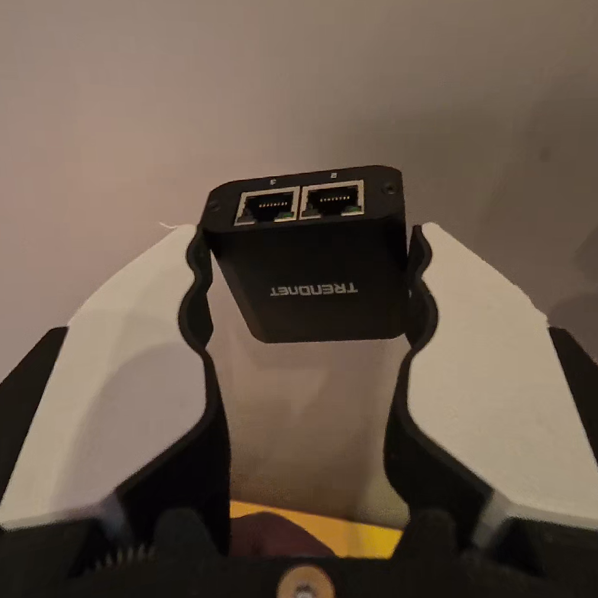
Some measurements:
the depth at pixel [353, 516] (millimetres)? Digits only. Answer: 291
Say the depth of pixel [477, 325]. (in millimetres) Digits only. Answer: 90
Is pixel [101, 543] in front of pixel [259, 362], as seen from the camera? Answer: yes
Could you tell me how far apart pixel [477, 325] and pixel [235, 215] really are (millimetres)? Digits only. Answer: 66
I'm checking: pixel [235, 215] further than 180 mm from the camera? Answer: no
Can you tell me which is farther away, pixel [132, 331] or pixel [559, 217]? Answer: pixel [559, 217]
